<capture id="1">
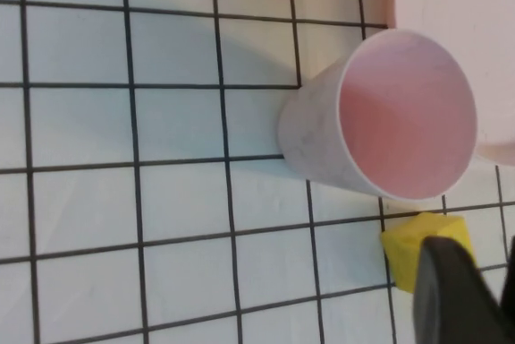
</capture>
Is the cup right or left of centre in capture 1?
Right.
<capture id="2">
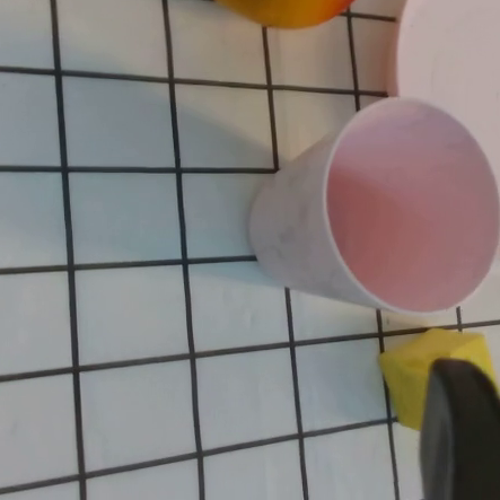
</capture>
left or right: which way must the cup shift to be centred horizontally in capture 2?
Left.
